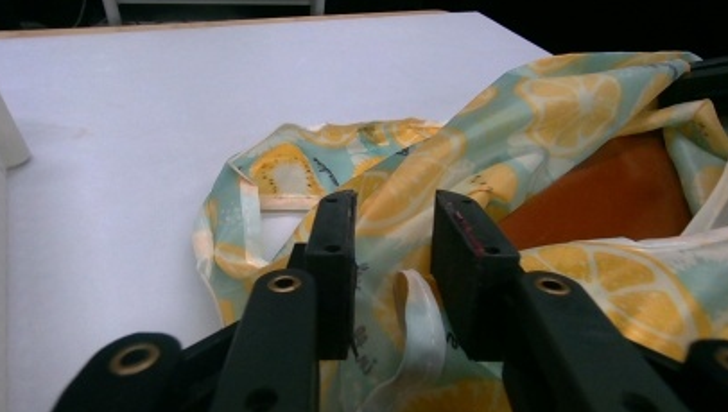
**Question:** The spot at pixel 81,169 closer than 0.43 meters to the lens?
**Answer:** Yes

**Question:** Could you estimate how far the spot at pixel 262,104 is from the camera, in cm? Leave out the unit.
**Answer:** 24.7

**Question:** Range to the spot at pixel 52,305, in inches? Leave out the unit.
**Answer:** 5.3

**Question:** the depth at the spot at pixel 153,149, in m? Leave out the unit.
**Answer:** 0.201

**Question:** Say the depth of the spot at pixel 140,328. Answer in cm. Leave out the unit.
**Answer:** 13.5

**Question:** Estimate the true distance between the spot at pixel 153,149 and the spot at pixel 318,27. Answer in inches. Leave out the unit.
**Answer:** 8.3

